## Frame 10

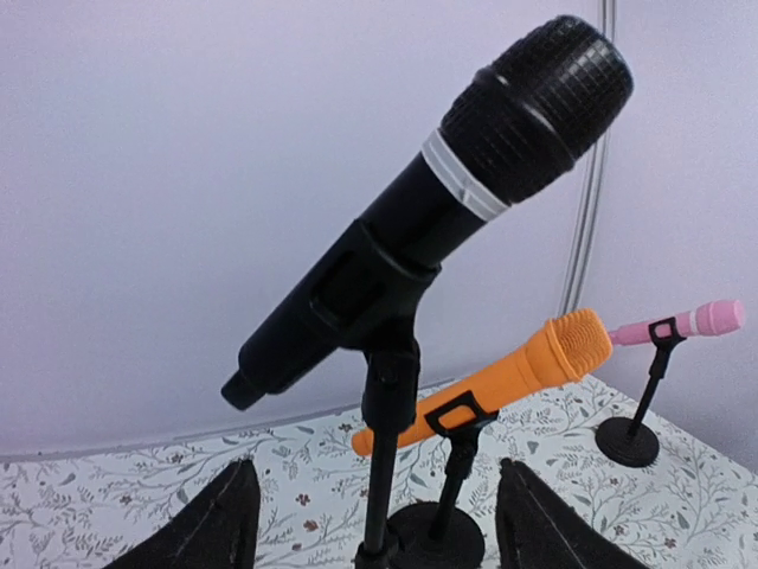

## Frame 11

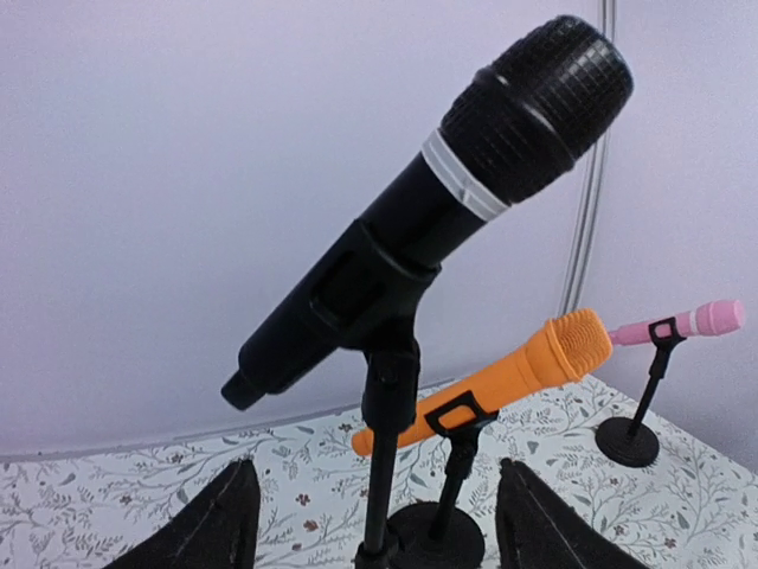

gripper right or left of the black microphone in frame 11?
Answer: left
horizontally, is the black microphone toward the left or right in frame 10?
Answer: right
